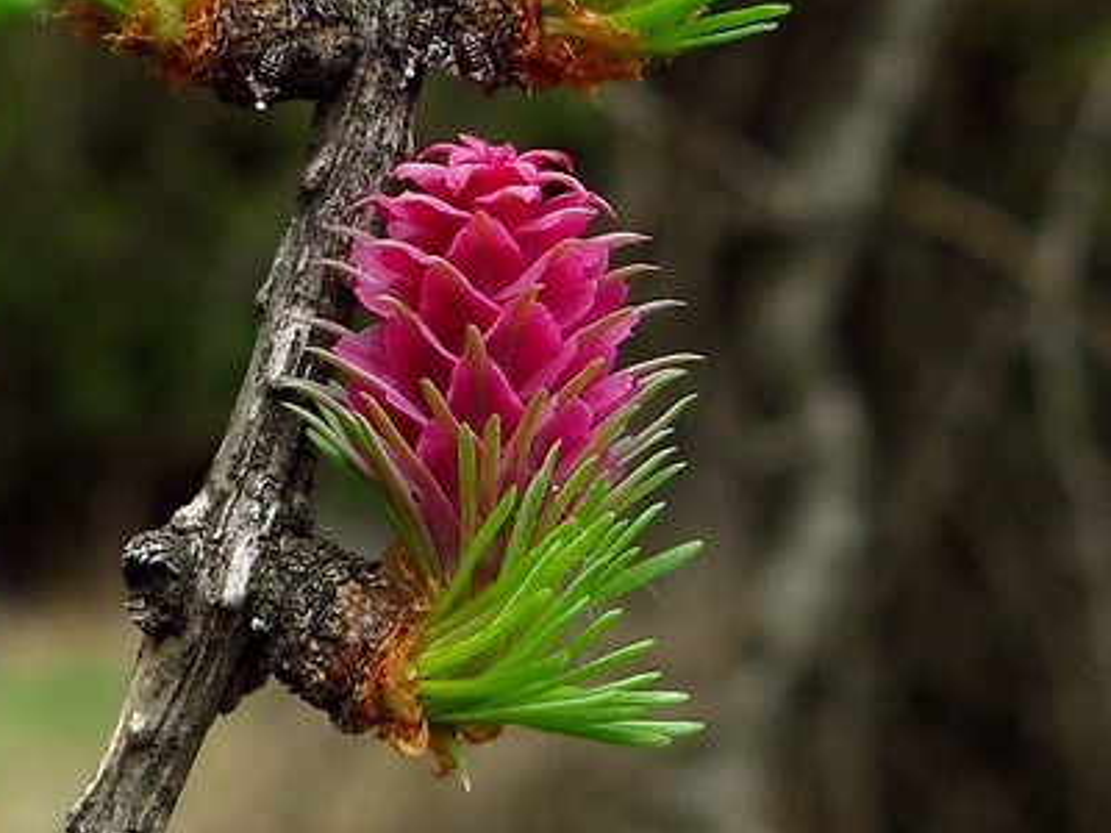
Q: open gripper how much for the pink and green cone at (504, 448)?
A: 11 mm
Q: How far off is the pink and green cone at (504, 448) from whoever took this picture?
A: 117 mm
